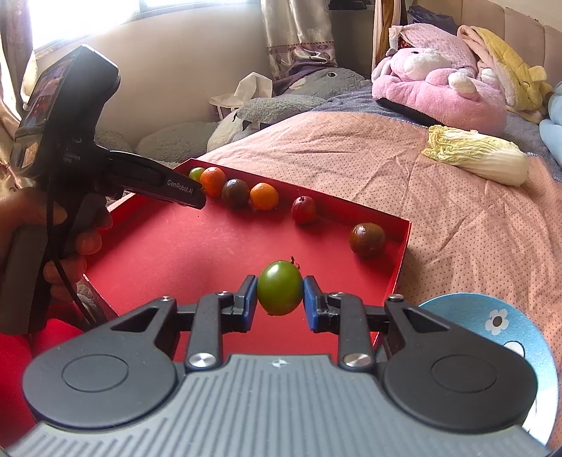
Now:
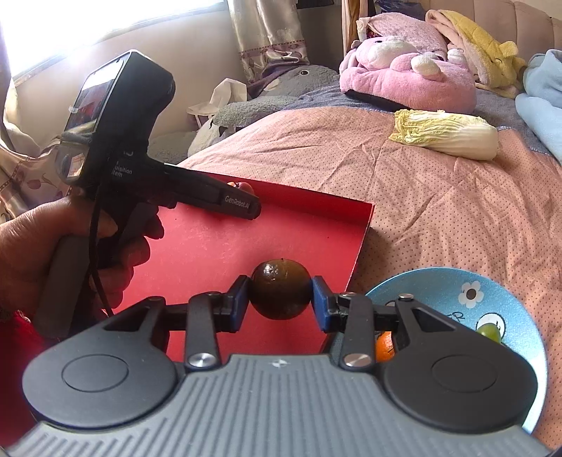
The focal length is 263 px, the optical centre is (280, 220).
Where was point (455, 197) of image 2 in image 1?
[486, 221]
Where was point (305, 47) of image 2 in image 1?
[334, 49]
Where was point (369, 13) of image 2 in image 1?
[401, 22]
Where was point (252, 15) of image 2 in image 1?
[283, 11]
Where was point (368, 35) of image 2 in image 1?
[399, 44]
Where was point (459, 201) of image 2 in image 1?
[490, 226]
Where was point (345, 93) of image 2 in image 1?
[377, 101]
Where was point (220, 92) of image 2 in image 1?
[245, 86]
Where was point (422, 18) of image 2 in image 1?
[454, 33]
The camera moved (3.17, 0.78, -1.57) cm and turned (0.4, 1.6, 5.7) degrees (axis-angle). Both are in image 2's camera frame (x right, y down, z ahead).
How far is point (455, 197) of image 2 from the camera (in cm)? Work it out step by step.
In image 1: (486, 221)
Lens distortion: too large to triangulate
Depth by eye ≈ 29.6 cm
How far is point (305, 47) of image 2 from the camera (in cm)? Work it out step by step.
In image 1: (334, 49)
Lens distortion: too large to triangulate
Depth by eye ≈ 130.3 cm
